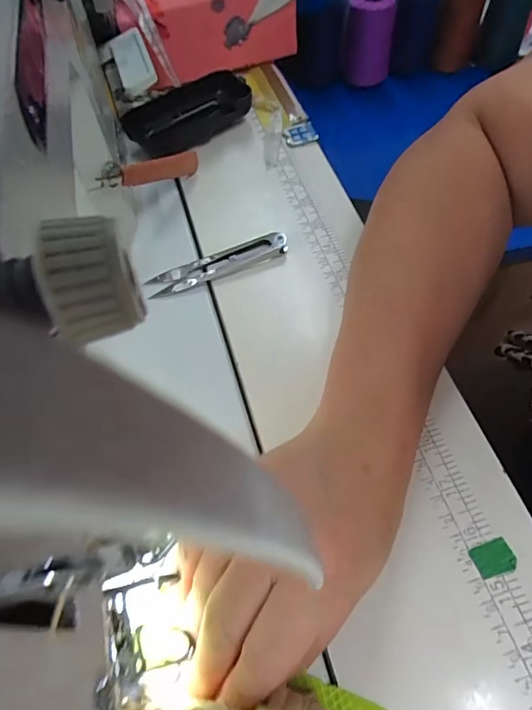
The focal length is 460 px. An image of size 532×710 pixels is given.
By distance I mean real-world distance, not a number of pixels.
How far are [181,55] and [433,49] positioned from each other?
495 mm

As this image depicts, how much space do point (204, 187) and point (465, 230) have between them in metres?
0.212

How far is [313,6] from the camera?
0.537 m

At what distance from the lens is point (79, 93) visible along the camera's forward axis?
0.251 m

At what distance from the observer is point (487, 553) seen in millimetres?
227

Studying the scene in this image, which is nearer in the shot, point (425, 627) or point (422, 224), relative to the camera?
point (425, 627)

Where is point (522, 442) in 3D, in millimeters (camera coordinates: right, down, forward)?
(221, 76, 399)

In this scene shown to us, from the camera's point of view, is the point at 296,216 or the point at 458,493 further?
the point at 296,216

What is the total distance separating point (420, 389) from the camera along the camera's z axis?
23.3 cm

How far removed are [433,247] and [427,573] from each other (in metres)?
0.170

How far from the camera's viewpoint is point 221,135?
399 millimetres

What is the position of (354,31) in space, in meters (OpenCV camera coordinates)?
(0.123, -0.450, 0.643)

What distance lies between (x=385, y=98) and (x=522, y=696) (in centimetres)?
78.7

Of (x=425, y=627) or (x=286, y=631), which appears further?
(x=425, y=627)

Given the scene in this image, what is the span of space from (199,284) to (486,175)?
0.186 metres

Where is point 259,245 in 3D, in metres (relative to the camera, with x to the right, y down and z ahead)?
(-0.005, -0.078, 0.330)

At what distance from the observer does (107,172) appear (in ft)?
0.967

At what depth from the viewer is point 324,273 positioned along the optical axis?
12.71 inches

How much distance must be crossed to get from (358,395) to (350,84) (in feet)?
2.162

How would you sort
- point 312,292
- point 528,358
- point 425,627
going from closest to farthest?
point 425,627 → point 312,292 → point 528,358

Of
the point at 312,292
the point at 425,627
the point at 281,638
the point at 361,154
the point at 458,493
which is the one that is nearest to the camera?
the point at 281,638

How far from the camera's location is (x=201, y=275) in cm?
32.2

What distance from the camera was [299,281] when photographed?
0.322 metres
